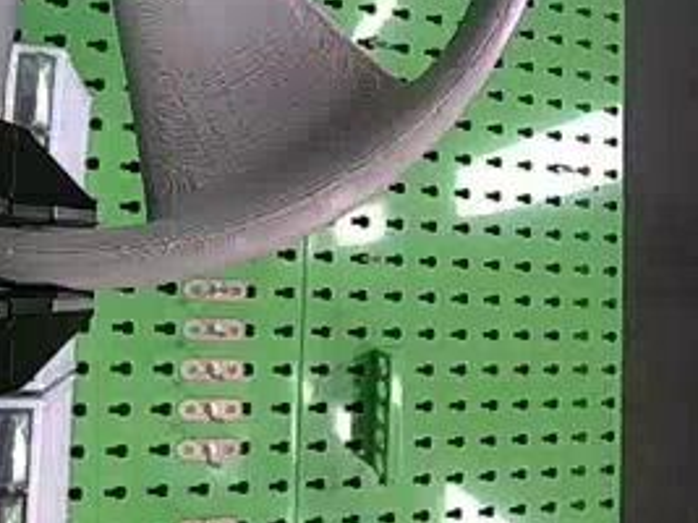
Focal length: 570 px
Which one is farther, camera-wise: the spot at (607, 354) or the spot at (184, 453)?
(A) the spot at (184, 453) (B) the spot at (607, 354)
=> (B) the spot at (607, 354)
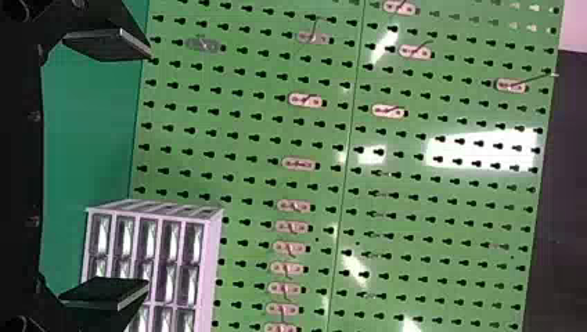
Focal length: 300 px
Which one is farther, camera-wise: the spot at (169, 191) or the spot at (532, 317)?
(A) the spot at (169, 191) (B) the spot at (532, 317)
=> (B) the spot at (532, 317)
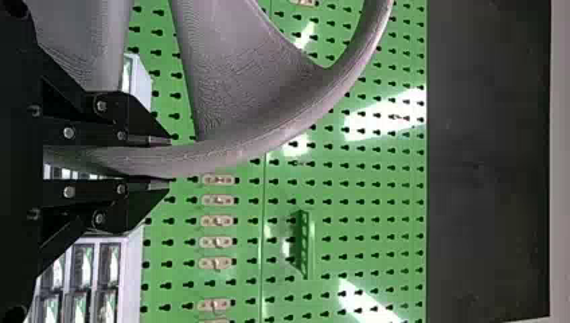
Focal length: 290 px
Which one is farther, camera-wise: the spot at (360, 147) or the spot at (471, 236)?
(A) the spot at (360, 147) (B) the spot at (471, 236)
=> (B) the spot at (471, 236)
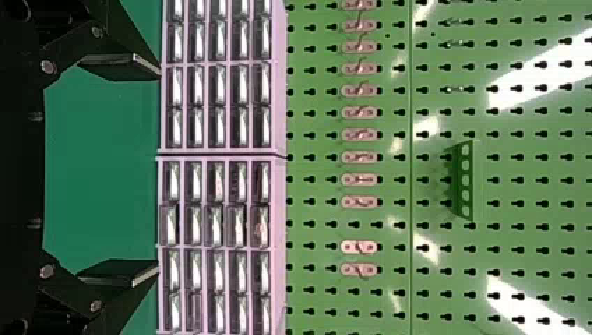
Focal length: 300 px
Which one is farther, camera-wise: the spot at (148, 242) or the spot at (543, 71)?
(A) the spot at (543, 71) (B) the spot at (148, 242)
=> (A) the spot at (543, 71)
